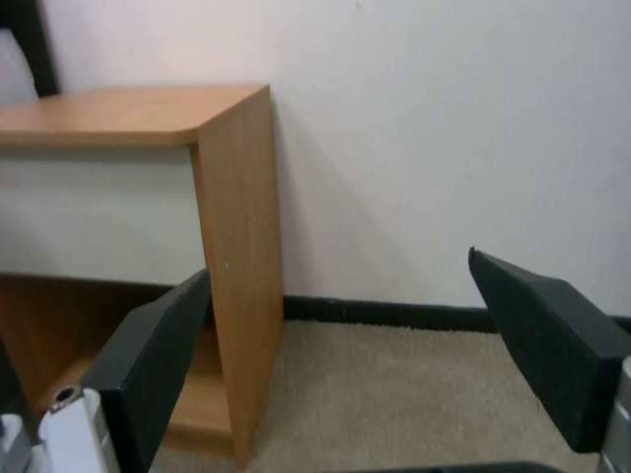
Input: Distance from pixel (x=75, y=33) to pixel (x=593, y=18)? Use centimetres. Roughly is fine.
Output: 98 cm.
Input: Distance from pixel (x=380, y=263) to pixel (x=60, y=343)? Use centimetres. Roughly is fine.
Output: 66 cm.
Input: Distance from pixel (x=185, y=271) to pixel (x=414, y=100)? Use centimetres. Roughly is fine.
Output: 48 cm.
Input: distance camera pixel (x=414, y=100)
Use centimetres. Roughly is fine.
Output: 62 cm.
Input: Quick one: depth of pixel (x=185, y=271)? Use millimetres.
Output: 420 mm.
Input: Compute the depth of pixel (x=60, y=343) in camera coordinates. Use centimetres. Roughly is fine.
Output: 60 cm.
